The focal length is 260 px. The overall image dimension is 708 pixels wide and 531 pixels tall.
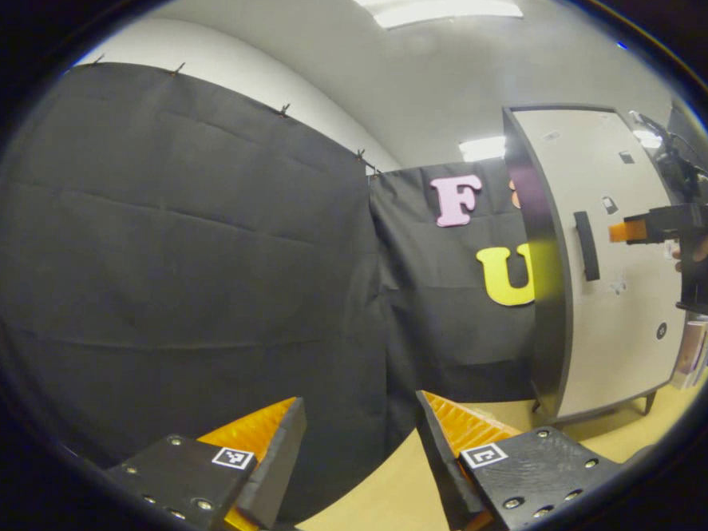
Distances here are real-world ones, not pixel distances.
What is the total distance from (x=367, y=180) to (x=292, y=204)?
898mm

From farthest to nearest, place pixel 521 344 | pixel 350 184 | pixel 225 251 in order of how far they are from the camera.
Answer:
pixel 350 184, pixel 521 344, pixel 225 251

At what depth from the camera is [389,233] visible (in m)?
1.58

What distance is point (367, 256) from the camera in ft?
4.99

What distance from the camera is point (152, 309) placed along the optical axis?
21.68 inches

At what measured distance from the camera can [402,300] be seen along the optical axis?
4.706ft

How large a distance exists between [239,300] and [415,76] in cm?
304.4

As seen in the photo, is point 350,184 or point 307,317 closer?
point 307,317

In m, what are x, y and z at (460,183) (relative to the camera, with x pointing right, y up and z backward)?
(0.740, 0.643, -1.572)

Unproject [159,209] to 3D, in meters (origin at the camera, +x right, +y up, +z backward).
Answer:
(-0.601, 0.196, -0.604)

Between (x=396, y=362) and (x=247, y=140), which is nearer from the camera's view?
(x=247, y=140)

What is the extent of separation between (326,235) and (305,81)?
2.37 meters

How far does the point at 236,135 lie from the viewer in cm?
89.0

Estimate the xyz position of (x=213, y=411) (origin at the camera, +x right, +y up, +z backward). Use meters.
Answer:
(-0.451, -0.537, -0.605)

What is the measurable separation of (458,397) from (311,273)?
1.08 metres

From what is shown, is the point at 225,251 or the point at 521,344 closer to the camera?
the point at 225,251

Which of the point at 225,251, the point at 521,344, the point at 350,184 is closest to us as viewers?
the point at 225,251

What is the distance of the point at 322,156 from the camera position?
54.16 inches

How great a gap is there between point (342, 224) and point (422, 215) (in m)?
0.55

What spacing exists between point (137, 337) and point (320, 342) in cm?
74.4

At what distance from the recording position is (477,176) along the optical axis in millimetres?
1537

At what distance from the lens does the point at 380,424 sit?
122.4 centimetres

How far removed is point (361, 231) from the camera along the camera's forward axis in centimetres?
155.3
